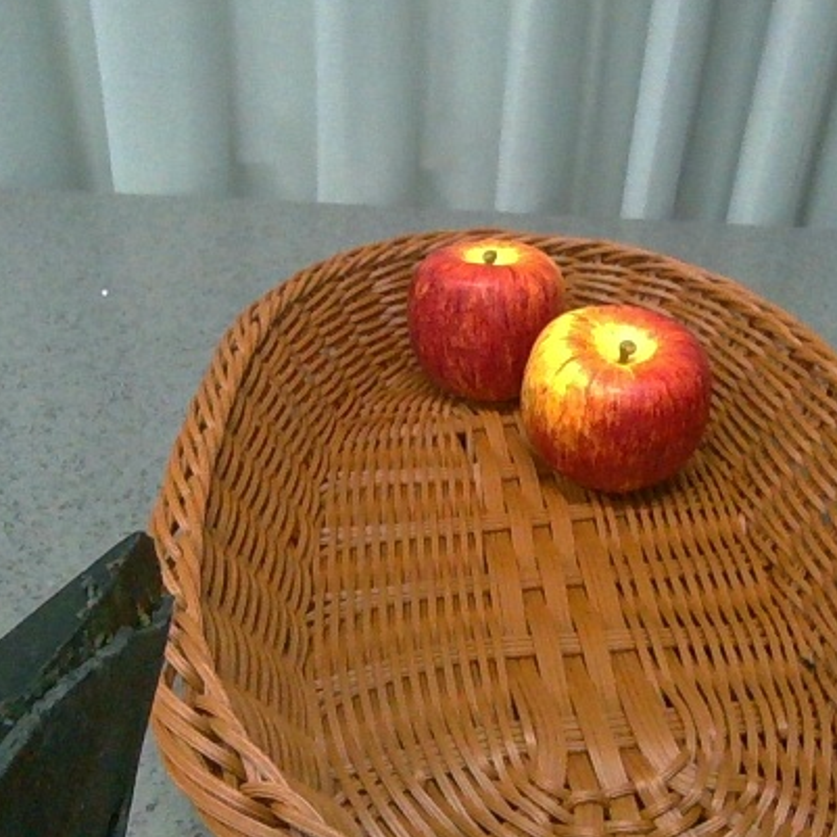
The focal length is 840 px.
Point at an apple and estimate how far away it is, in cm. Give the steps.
Position in the image: (616, 387)
Opposite edges: (522, 398), (710, 398)
Size in the image = 710 - 522 = 188 px
Physical size: about 6.7 cm
Depth = focal length * physical size / size in the image = 840 * 6.7 / 188 = 29.9 cm
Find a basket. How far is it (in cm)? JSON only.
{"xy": [441, 648], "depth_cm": 26.1}
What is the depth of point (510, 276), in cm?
34.4
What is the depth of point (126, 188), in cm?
66.3
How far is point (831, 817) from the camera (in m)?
0.213
